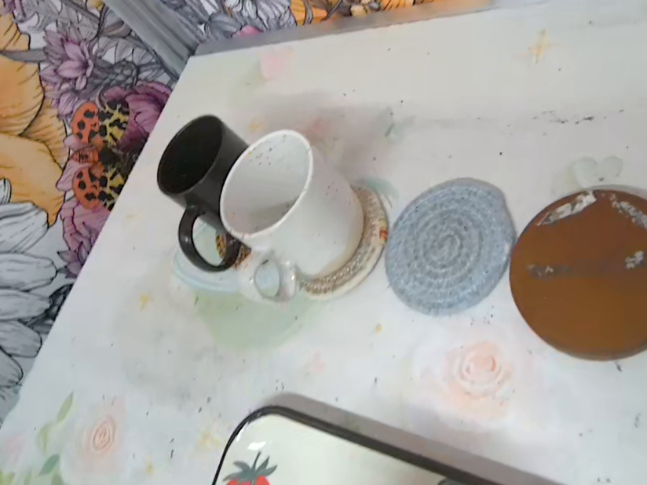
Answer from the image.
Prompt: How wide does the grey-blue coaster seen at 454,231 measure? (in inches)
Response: 4.1 inches

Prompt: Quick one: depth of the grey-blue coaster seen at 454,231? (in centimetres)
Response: 41.6 centimetres

